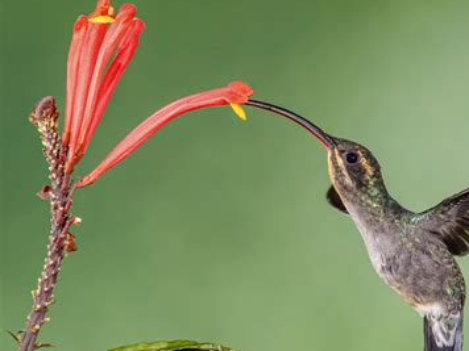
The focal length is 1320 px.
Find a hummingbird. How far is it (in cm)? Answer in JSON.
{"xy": [428, 250], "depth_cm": 47.3}
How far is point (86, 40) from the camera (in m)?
0.43
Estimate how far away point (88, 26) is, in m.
0.43
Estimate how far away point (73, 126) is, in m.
0.43
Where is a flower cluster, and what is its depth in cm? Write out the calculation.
Position in the image: (102, 79)
Edge pixels: (69, 53), (244, 117)
Size in pixels = √((244 − 69)² + (117 − 53)²) = 186 px
True size ≈ 6.1 cm
Depth = focal length × true size / size in pixels = 1320 × 6.1 / 186 = 43.3 cm
